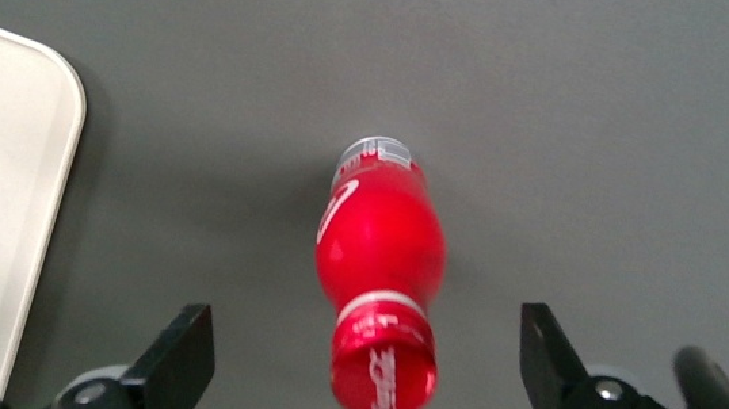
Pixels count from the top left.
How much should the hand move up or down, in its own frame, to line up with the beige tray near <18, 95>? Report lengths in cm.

Move 5.7 cm up.

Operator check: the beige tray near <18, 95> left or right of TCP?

For the beige tray near <18, 95>, it's left.

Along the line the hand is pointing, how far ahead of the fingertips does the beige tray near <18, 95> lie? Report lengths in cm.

Looks like 13.6 cm.

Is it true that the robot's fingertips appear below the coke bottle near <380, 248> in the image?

Yes.

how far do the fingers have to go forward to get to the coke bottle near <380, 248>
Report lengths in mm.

13 mm in the pointing direction.

